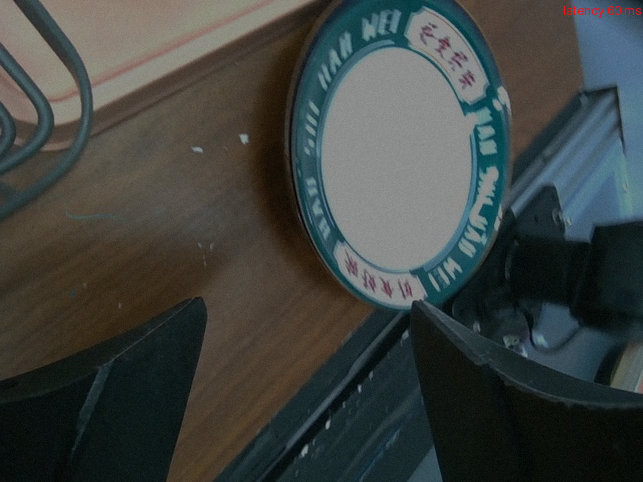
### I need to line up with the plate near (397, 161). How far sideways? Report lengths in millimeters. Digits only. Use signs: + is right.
+55

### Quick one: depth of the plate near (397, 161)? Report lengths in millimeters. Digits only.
260

